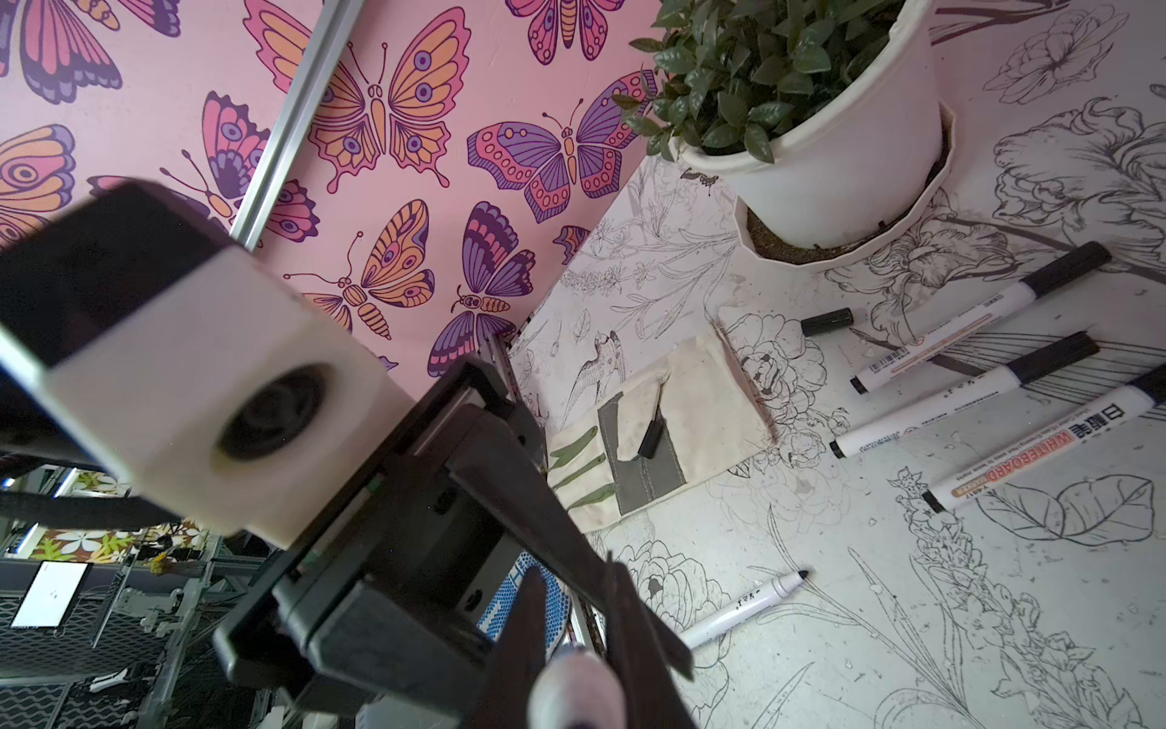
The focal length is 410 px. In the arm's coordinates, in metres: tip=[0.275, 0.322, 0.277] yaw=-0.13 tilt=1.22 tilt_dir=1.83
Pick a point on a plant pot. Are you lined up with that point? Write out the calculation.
Plant pot: at (844, 178)
Where the gripper would land, going straight down: (881, 622)
Error right in the image ≈ 0.086 m, after correcting for the viewing angle (in raw pixels, the point is left of the landing spot)
Error up in the image ≈ 0.235 m
Image right, in the arm's axes = (cos(yaw), sin(yaw)) = (cos(-0.13), sin(-0.13)) = (0.992, -0.130)
Image up, in the arm's axes = (-sin(yaw), cos(yaw)) = (0.130, 0.992)
Move = error right × image right + error up × image up = 0.086 × (0.992, -0.130) + 0.235 × (0.130, 0.992) = (0.116, 0.222) m
New position = tip + move = (0.275, 0.322) + (0.116, 0.222) = (0.391, 0.544) m
Distance to move = √(0.116² + 0.222²) = 0.250 m
Lined up (within 0.02 m)? 0.250 ≥ 0.02, so no
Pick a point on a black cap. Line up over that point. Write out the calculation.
Black cap: at (1034, 366)
Where the gripper would land, going straight down: (881, 622)
Error right in the image ≈ 0.120 m
Error up in the image ≈ 0.111 m
Image right, in the arm's axes = (cos(yaw), sin(yaw)) = (cos(-0.13), sin(-0.13)) = (0.992, -0.130)
Image up, in the arm's axes = (-sin(yaw), cos(yaw)) = (0.130, 0.992)
Move = error right × image right + error up × image up = 0.120 × (0.992, -0.130) + 0.111 × (0.130, 0.992) = (0.133, 0.095) m
New position = tip + move = (0.275, 0.322) + (0.133, 0.095) = (0.408, 0.417) m
Distance to move = √(0.133² + 0.095²) = 0.163 m
Lined up before moving (within 0.02 m)? 0.163 ≥ 0.02, so no
